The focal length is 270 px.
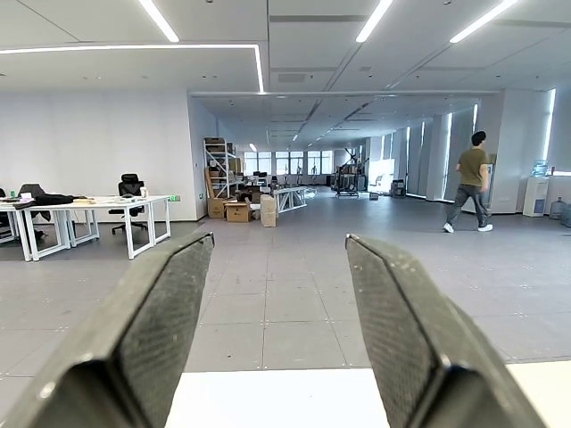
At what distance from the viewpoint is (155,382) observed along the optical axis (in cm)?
6.2

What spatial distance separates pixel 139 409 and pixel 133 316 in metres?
0.020

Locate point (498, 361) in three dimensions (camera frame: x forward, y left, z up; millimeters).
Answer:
(49, -38, -24)

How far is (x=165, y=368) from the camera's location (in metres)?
0.066

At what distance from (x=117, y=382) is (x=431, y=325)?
0.062 metres

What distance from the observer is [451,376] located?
0.048 m

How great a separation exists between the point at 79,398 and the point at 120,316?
0.57 inches

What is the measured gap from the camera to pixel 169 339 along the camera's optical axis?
0.068m

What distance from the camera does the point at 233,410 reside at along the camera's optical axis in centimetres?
42.9

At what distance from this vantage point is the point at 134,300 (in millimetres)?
59

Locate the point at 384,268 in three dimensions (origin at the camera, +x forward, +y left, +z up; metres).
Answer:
(0.069, -0.026, -0.011)

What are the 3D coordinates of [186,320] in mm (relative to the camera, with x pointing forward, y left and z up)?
(76, 28, -26)

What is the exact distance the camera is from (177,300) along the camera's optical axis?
2.83 inches

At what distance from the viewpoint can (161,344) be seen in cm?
6.4

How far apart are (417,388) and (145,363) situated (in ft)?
0.186

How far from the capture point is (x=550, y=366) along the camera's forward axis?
1.663 ft
